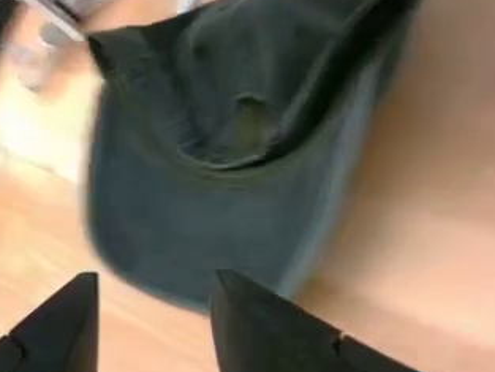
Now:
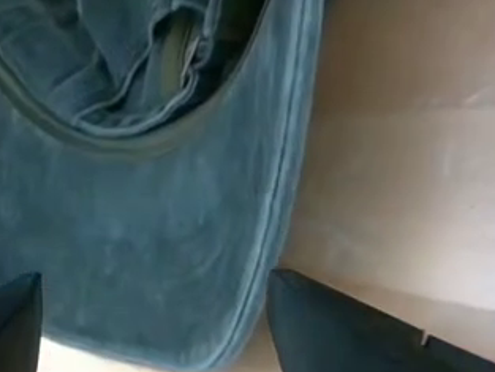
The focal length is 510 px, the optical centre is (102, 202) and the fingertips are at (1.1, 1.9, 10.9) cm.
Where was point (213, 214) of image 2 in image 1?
[265, 235]
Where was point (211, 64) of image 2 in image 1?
[280, 143]
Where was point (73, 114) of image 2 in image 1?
[175, 145]
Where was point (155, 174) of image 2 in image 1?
[226, 199]
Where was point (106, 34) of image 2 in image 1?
[203, 92]
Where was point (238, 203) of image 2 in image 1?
[286, 237]
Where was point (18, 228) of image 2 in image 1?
[123, 215]
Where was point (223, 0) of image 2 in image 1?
[298, 111]
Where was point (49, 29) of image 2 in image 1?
[158, 73]
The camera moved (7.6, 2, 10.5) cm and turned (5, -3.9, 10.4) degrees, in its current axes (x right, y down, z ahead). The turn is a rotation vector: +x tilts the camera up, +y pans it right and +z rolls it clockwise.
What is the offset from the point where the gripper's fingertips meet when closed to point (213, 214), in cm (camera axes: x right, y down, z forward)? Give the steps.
Match in image 1: (265, 235)
Lens distortion: small
Without the rotation = (265, 235) rotated by (-5, 3.9, -10.4) degrees = (313, 247)
Disparity in x = 313 - 213 = 100 px
Pixels from centre = 313 - 102 = 211 px
Depth = (focal length * move right - pixels from centre * move ahead) / disparity = (510 * 7.6 - 211 * 10.5) / 100 = (3876 - 2215.5) / 100 = 1660.5 / 100 = 16.6 cm
Right of the camera = (x - centre x) * depth / focal length = (213 - 102) * 16.6 / 510 = 3.6 cm
Down from the camera = (y - centre y) * depth / focal length = (214 - 202) * 16.6 / 510 = 0.4 cm
Offset = (right, down, depth) - fingertips = (3.6, 0.4, 16.6) - (1.1, 1.9, 10.9) = (2.5, -1.5, 5.7) cm
If I closed now, would that point be between the fingertips? no
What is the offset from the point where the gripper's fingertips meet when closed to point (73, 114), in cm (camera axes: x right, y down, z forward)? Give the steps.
Match in image 1: (175, 145)
Lens distortion: small
Without the rotation = (175, 145) rotated by (-5, 3.9, -10.4) degrees = (202, 174)
Disparity in x = 202 - 73 = 129 px
Pixels from centre = 202 - 102 = 100 px
Depth = (focal length * move right - pixels from centre * move ahead) / disparity = (510 * 7.6 - 100 * 10.5) / 129 = (3876 - 1050) / 129 = 2826 / 129 = 21.9 cm
Right of the camera = (x - centre x) * depth / focal length = (73 - 102) * 21.9 / 510 = -1.2 cm
Down from the camera = (y - centre y) * depth / focal length = (114 - 202) * 21.9 / 510 = -3.8 cm
Offset = (right, down, depth) - fingertips = (-1.2, -3.8, 21.9) - (1.1, 1.9, 10.9) = (-2.3, -5.7, 11.0) cm
If I closed now, would that point be between the fingertips? no
